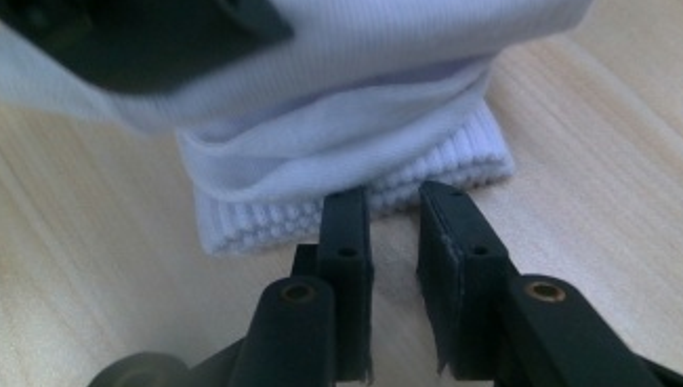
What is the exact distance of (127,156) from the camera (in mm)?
131

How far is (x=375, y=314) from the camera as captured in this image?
0.111m

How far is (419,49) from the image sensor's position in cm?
6.8

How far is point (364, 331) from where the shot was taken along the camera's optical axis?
0.217ft

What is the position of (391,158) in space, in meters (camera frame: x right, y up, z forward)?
(0.010, 0.007, 0.088)

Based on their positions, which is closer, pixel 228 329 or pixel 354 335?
pixel 354 335

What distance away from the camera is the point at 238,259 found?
0.119 metres

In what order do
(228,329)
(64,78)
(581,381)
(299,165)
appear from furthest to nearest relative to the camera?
(228,329) > (299,165) > (64,78) > (581,381)

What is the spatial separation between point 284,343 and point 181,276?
3.09 inches

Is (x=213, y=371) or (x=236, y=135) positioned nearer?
(x=213, y=371)

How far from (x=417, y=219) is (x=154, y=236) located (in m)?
0.070

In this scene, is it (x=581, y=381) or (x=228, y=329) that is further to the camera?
(x=228, y=329)

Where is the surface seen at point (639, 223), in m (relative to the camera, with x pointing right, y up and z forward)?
(0.072, -0.007, 0.108)

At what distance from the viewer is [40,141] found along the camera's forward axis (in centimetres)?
13.6

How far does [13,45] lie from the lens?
6.6 cm

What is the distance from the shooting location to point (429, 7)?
0.064m

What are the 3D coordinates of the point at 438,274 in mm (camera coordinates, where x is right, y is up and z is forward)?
(16, -13, 73)

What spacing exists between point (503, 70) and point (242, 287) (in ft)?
0.292

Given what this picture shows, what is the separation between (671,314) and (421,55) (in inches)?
3.39

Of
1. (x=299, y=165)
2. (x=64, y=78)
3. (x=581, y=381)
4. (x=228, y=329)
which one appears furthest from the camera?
(x=228, y=329)

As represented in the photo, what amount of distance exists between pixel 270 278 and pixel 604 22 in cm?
11.2

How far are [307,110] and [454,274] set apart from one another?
40 mm

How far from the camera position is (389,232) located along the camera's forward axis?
0.115 meters
